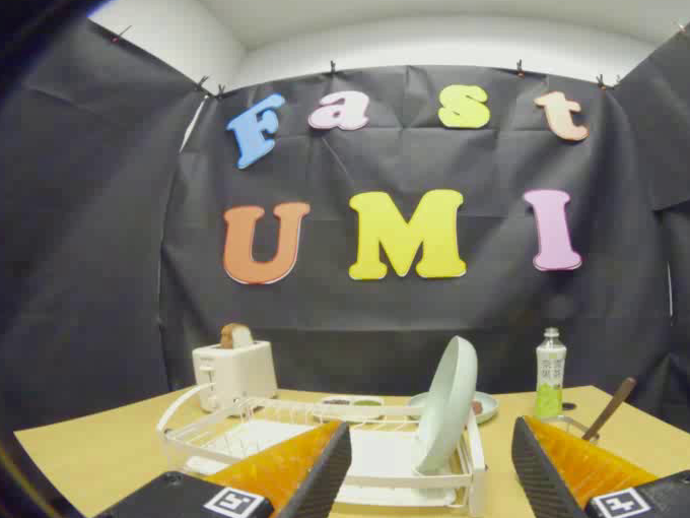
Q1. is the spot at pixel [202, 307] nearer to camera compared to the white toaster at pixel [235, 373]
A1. no

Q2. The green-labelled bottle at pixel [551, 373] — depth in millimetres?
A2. 490 mm

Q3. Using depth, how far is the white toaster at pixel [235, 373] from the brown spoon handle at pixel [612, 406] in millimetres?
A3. 653 mm

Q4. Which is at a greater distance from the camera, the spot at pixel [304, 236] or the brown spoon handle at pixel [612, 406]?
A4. the spot at pixel [304, 236]

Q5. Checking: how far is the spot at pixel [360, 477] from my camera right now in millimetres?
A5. 261 mm

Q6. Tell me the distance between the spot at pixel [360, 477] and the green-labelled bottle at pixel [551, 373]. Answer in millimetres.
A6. 446 mm

